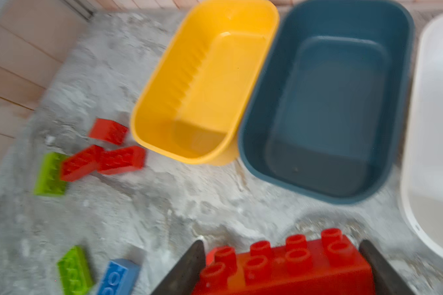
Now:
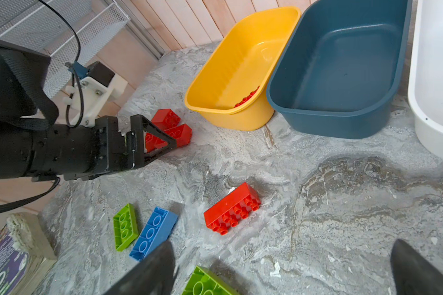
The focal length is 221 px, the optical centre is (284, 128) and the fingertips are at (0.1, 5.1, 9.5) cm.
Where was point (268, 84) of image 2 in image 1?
[239, 133]
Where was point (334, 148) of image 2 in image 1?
[313, 202]
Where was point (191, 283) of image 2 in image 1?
out of view
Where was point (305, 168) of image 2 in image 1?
[281, 223]
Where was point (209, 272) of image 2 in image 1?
out of view
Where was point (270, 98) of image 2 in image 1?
[242, 153]
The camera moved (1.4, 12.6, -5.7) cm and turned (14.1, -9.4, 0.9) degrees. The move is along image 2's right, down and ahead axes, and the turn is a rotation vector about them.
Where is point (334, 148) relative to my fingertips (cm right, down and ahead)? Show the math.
Same point in image 1: (313, 202)
Lens distortion: small
Without the rotation = (313, 202) rotated by (-14.1, 9.4, -0.9) degrees = (359, 273)
Disparity in y = 273 - 148 = 125 px
Pixels from centre = 273 - 128 = 145 px
Depth = (focal length * move down - pixels from centre * move ahead) / disparity = (221 * 12.6 - 145 * (-5.7)) / 125 = (2784.6 - (-826.5)) / 125 = 3611.1 / 125 = 28.9 cm
Right of the camera = (x - centre x) * depth / focal length = (334 - 284) * 28.9 / 221 = 6.5 cm
Down from the camera = (y - centre y) * depth / focal length = (148 - 128) * 28.9 / 221 = 2.6 cm
From the fingertips = (right, down, depth) - fingertips = (6.5, 2.6, 28.9) - (0.1, 5.1, 9.5) = (6.4, -2.5, 19.4) cm
If I closed now, would that point be between the fingertips? no
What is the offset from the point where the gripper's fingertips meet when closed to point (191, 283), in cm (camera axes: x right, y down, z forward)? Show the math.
Same point in image 1: out of view, so can't triangulate
Estimated depth ≈ 25.1 cm
Right of the camera ≈ -10.5 cm
Down from the camera ≈ 16.6 cm
From the fingertips = (right, down, depth) - fingertips = (-10.5, 16.6, 25.1) - (0.1, 5.1, 9.5) = (-10.6, 11.5, 15.6) cm
If I closed now, would that point be between the fingertips? no
